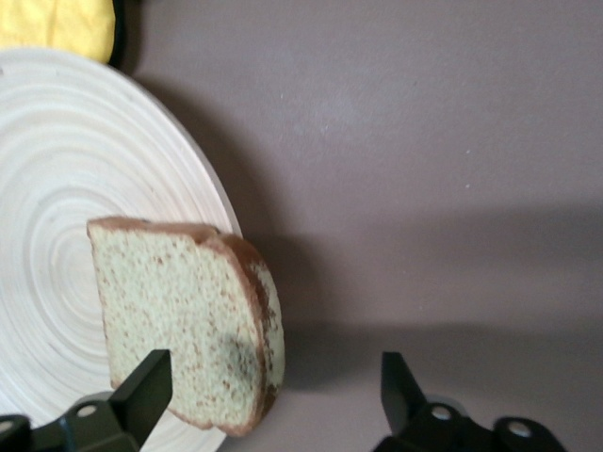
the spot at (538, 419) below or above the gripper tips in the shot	Below
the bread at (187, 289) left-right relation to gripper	Left
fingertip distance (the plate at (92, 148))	18 centimeters
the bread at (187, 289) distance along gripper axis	3 centimeters
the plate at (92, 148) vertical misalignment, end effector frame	Up: 10 centimeters
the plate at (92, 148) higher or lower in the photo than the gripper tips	Higher
